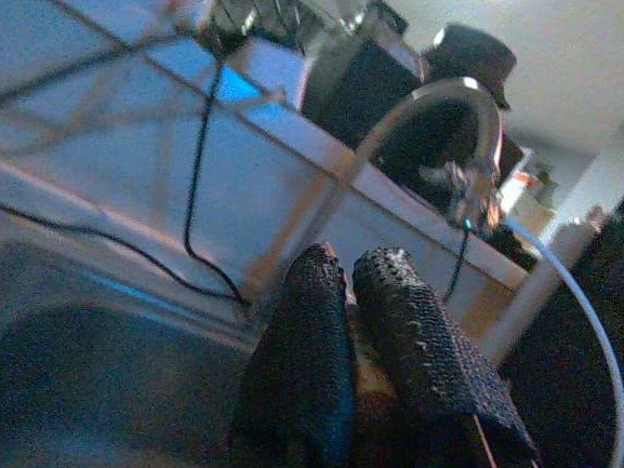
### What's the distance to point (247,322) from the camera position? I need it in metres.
0.489 m

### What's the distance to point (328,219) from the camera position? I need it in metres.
0.511 m

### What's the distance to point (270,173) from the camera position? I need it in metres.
0.484 m

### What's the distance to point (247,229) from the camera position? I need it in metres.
0.502 m

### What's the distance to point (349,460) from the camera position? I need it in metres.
0.061 m

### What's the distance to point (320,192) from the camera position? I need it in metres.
0.513 m

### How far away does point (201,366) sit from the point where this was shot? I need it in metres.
0.442 m

